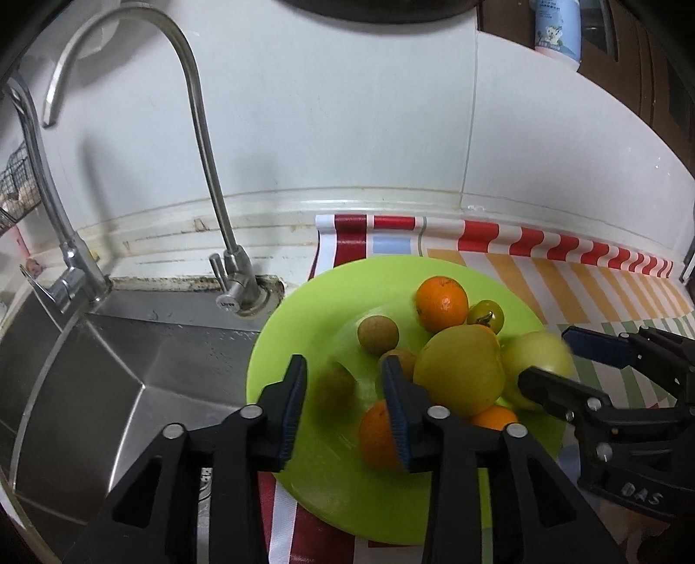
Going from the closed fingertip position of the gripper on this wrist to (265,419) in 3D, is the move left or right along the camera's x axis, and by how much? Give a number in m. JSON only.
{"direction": "left", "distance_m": 0.024}

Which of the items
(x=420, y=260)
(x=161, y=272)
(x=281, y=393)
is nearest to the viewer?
(x=281, y=393)

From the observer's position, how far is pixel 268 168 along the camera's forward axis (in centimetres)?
25.2

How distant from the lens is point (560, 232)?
0.245 m

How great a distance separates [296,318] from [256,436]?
12.6cm

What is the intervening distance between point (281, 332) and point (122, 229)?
344mm

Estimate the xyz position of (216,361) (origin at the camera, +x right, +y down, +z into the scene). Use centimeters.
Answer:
(-11.1, 5.8, 20.8)

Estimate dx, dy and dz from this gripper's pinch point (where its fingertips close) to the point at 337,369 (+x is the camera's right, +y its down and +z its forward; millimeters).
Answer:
(-4, 12, 30)

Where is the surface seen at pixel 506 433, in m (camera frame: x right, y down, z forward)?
(0.050, 0.043, 0.063)

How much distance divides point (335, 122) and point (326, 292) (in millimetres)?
163

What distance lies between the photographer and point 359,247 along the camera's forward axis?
0.933ft

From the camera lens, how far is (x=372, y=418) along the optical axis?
0.393ft

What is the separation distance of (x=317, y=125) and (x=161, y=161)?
0.196 meters

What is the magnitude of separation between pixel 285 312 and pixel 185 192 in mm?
220

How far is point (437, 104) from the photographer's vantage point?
194 mm

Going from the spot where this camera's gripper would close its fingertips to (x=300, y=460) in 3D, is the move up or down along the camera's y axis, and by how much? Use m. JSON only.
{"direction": "down", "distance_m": 0.052}

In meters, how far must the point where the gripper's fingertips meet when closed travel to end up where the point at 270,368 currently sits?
0.057

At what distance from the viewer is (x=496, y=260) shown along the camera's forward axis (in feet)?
0.873

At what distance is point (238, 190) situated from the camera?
0.269 m

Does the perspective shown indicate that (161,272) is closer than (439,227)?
No

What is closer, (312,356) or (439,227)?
(312,356)

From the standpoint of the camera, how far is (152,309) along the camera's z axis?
25.2cm

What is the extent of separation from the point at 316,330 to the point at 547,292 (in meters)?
0.241

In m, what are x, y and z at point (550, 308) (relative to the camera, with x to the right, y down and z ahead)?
(0.207, 0.013, 0.210)

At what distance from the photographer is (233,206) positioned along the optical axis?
0.278m

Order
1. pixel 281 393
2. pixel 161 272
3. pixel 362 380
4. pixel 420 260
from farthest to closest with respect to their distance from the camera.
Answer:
1. pixel 161 272
2. pixel 420 260
3. pixel 362 380
4. pixel 281 393

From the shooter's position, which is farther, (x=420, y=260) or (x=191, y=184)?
(x=191, y=184)
